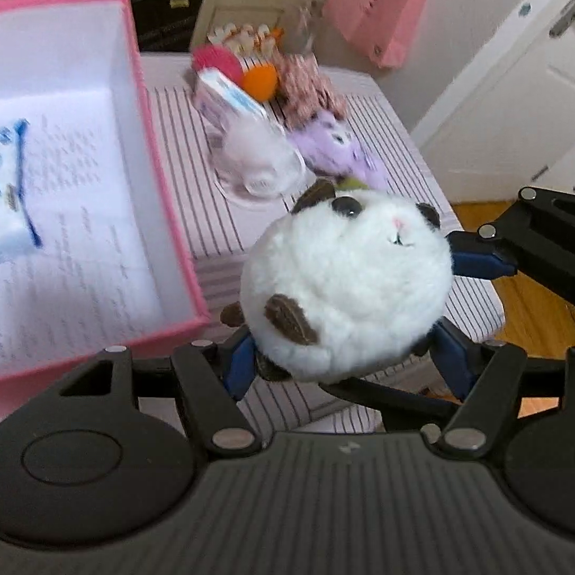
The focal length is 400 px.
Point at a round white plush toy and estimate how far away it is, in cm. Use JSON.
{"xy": [346, 281], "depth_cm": 10.4}
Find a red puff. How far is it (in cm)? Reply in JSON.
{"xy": [205, 56], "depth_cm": 33.6}
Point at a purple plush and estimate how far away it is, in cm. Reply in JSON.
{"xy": [325, 143], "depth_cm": 35.6}
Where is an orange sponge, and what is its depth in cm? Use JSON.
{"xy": [261, 78], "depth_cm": 36.7}
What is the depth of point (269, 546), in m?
0.036
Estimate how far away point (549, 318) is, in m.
1.499
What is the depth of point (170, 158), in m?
0.313
